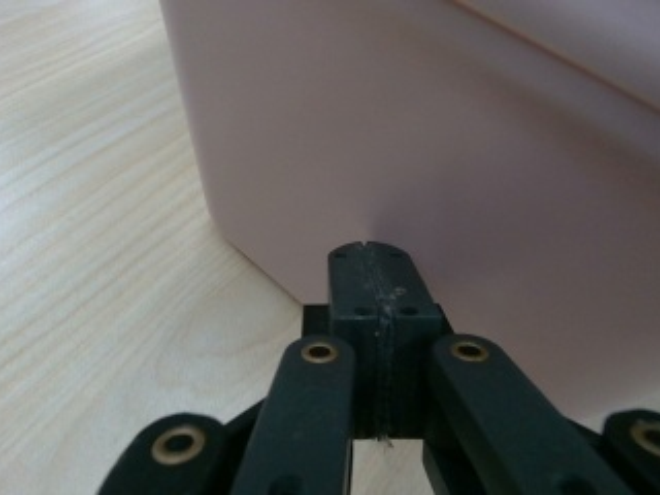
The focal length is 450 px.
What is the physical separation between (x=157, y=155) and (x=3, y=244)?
0.236 ft

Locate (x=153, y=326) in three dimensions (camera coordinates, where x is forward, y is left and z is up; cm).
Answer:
(16.2, 6.4, -2.9)

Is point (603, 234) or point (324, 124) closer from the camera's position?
point (603, 234)

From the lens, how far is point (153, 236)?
0.184m

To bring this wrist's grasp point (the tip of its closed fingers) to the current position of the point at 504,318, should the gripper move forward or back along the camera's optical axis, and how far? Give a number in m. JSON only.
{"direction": "back", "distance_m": 0.023}

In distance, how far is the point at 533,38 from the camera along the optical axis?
0.056m

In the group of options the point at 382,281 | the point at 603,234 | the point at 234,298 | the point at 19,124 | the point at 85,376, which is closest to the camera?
the point at 603,234

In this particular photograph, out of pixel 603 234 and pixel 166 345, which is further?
pixel 166 345

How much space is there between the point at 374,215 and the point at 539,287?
0.117 feet

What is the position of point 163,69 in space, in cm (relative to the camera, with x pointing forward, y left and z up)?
(24.3, 9.0, 9.7)

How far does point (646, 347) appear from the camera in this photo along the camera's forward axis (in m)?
0.074

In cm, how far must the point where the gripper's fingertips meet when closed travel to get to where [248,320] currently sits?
7.0

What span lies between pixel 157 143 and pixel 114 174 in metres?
0.026

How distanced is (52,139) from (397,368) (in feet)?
0.668

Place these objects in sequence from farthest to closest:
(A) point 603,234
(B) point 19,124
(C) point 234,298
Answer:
(B) point 19,124
(C) point 234,298
(A) point 603,234

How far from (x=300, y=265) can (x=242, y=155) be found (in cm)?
4.6

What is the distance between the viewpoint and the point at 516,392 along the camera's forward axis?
0.062 meters

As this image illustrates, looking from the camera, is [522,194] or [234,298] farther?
[234,298]

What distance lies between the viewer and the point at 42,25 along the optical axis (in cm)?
25.3

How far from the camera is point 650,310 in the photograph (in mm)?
69

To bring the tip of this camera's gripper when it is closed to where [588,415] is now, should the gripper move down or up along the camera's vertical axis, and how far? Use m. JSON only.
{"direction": "down", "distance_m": 0.027}

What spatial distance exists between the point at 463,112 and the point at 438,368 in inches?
1.57

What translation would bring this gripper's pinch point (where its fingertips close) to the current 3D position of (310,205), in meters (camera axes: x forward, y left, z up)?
(0.003, 0.015, 0.019)

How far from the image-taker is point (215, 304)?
17.0 cm

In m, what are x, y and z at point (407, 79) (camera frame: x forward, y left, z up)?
(0.072, -0.012, 0.027)

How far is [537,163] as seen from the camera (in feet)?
0.218

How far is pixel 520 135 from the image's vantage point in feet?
0.215
